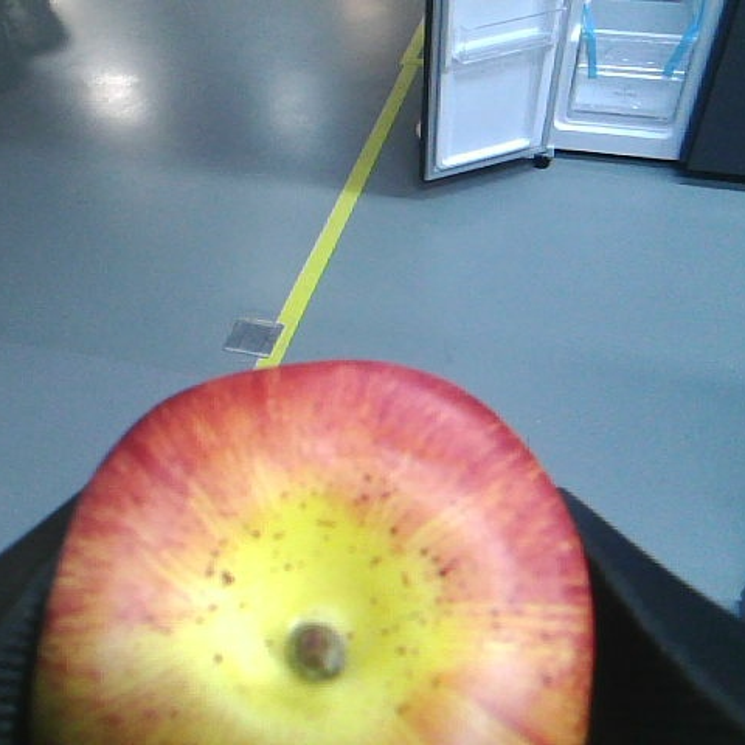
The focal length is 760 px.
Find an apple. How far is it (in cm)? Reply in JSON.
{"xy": [320, 551], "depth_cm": 8.7}
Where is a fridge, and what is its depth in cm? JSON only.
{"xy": [530, 78], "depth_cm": 204.1}
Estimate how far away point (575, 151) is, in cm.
230.6
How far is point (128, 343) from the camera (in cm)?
184.2
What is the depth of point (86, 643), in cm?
8.1
